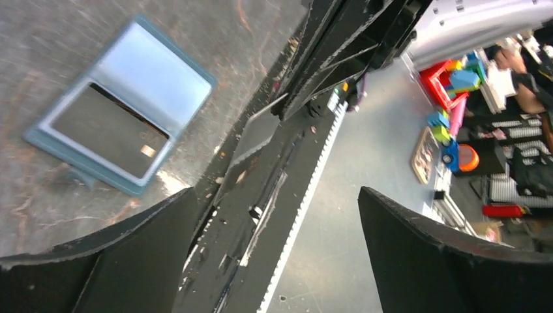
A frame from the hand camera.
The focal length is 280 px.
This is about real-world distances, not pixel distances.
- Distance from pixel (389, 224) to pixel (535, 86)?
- about 143.1 centimetres
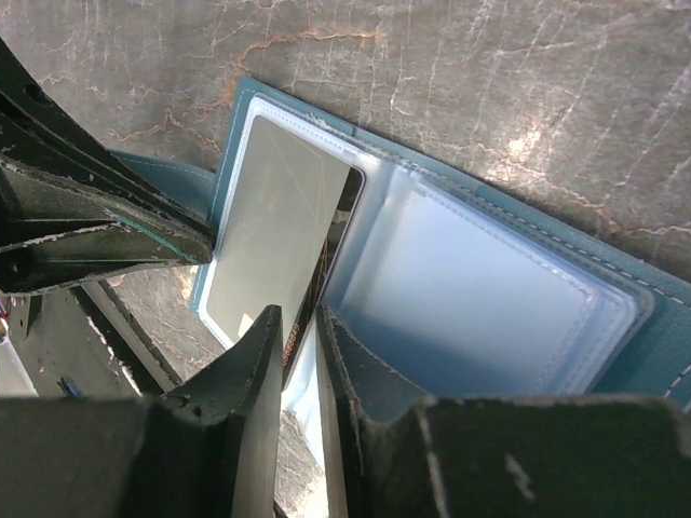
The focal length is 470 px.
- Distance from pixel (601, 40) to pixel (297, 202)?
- about 8.8 centimetres
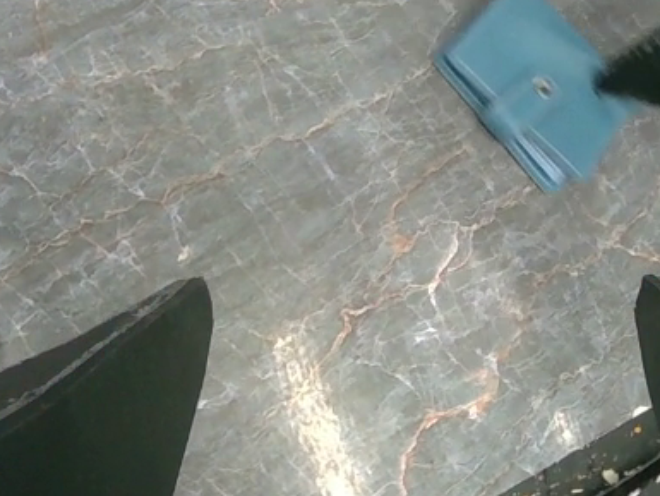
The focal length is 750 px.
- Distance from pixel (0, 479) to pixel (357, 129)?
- about 30.9 centimetres
